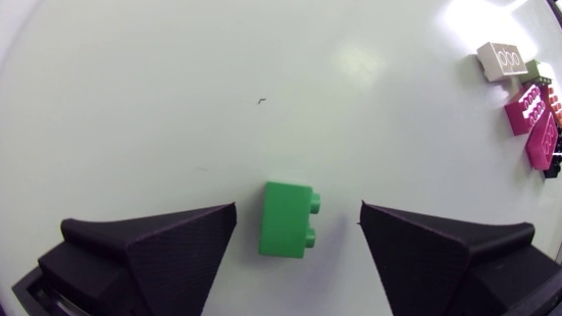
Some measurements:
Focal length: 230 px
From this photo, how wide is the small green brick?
Approx. 0.8 inches
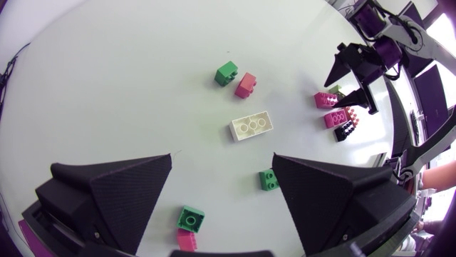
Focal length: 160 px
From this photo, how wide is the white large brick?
Approx. 1.3 inches
